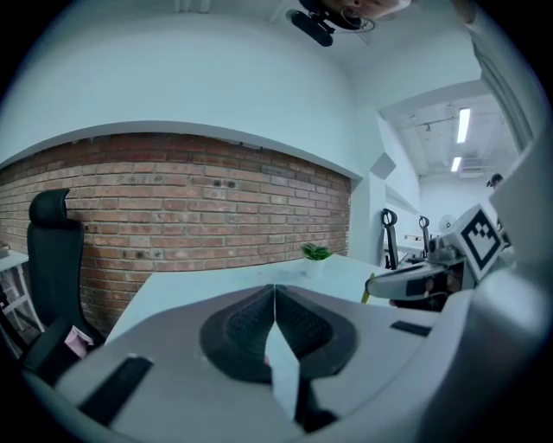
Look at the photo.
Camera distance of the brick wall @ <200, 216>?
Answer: 0.574 m
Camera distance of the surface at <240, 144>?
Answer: 0.634 m
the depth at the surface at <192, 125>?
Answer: 0.418 m
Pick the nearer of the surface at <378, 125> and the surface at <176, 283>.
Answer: The surface at <176, 283>
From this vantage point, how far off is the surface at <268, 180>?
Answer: 0.725 m
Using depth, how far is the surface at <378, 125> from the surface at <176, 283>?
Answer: 1.742 m
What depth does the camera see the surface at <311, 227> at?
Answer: 0.896 m
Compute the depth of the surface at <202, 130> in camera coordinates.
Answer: 0.464 m
